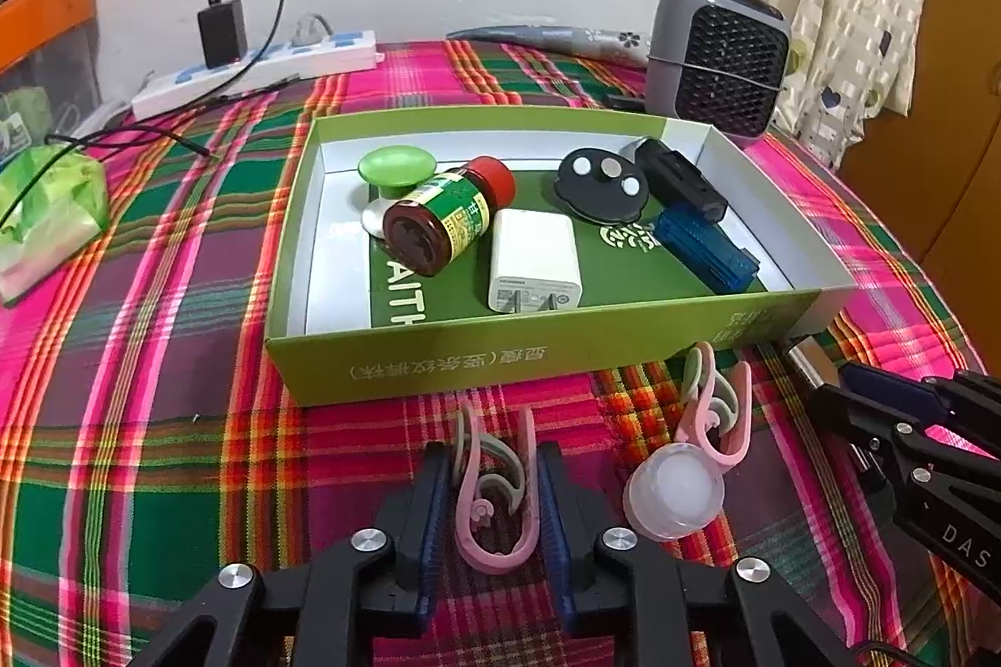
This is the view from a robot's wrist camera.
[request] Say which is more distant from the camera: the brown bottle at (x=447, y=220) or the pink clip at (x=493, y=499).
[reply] brown bottle
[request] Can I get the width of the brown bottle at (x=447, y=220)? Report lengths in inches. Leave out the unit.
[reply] 1.2
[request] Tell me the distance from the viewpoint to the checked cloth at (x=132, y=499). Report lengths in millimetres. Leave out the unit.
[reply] 105
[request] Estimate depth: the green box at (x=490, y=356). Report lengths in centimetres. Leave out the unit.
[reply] 13.0
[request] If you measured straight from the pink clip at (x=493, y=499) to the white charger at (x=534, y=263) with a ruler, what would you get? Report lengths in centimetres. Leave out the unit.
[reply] 8.1
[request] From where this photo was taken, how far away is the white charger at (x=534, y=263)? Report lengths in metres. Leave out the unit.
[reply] 0.153
